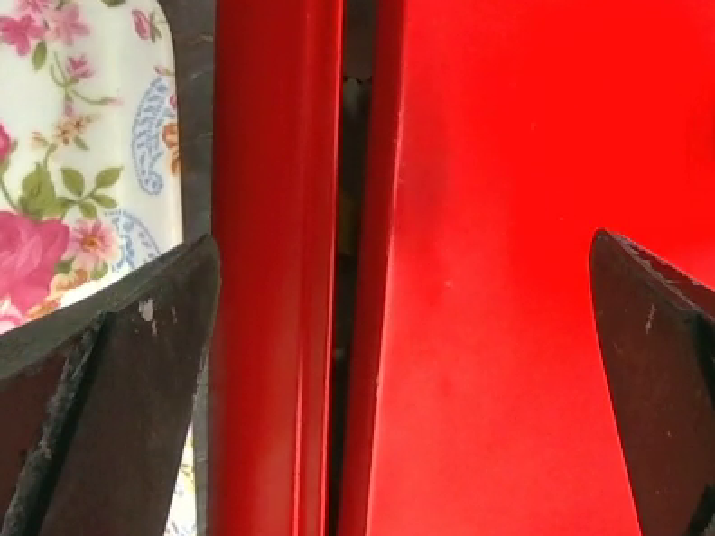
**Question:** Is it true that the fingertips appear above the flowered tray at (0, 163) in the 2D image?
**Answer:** no

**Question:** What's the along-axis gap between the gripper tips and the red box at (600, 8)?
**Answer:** 0.082 m

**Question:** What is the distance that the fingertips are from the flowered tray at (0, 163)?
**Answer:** 0.105 m

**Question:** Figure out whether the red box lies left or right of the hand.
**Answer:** right

